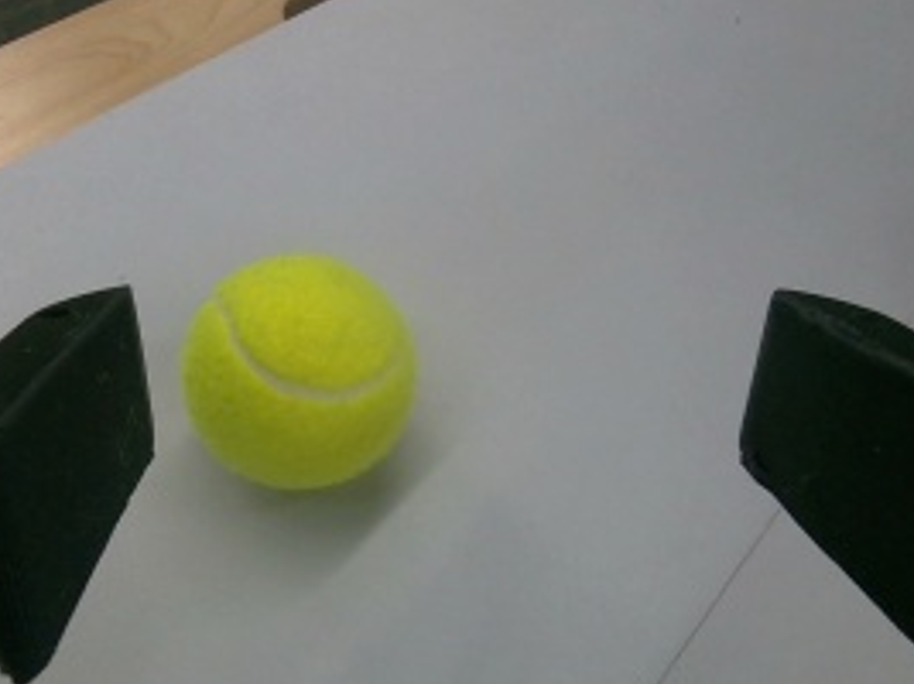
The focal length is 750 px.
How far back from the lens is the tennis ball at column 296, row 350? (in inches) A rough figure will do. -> 7 in
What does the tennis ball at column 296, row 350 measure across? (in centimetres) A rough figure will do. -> 6 cm
